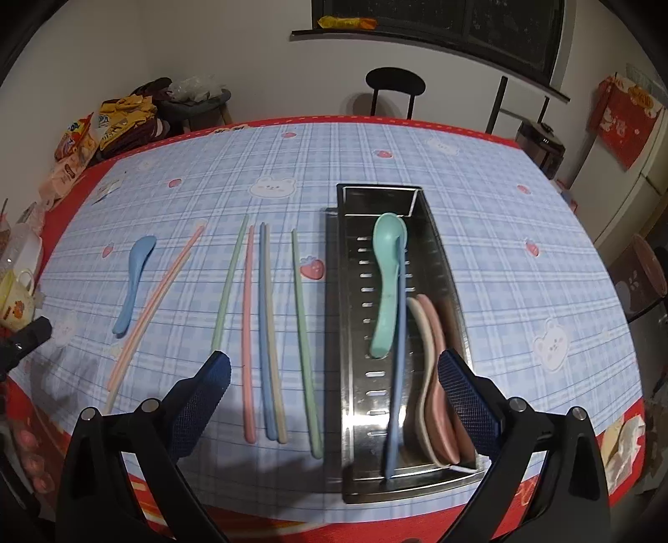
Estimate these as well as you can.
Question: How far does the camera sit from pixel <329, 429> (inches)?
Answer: About 6.7 inches.

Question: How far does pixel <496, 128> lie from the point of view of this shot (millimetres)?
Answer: About 1047 millimetres.

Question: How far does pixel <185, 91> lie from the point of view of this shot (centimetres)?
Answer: About 70.7 centimetres.

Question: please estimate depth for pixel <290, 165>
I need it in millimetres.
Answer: About 361 millimetres.

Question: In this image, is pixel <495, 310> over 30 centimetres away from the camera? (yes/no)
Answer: No.

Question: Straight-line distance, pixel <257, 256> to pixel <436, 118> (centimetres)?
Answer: About 129.8 centimetres.

